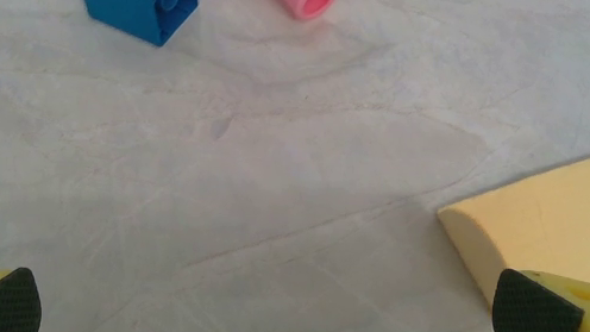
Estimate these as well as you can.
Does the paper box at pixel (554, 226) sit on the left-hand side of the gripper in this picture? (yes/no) no
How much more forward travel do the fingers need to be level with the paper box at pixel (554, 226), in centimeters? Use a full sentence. The along-axis distance from the fingertips to the paper box at pixel (554, 226) works out to 5.4 centimeters.
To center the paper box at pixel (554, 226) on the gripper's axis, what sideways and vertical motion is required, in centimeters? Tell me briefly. It's 9.6 centimeters right and 2.6 centimeters down.
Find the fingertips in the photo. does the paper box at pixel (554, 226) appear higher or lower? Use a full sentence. The paper box at pixel (554, 226) is higher in the photo.
